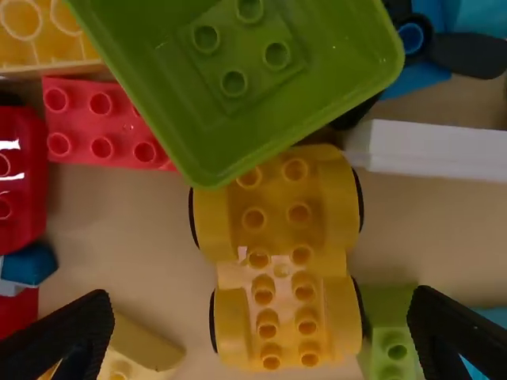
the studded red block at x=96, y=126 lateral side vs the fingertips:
left
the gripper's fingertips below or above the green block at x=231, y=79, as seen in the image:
below
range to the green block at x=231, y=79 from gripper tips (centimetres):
7
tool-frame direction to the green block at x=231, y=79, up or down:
up
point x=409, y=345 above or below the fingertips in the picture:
below
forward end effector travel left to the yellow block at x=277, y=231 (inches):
1
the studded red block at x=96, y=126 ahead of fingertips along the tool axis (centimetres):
5
